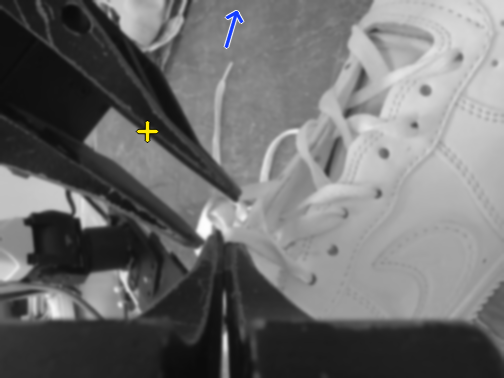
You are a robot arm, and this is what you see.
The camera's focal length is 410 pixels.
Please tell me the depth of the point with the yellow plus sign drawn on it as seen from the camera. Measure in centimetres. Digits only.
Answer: 14.1
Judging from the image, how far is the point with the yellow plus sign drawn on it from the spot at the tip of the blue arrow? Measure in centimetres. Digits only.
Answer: 25.6
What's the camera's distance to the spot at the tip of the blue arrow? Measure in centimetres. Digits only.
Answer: 35.7
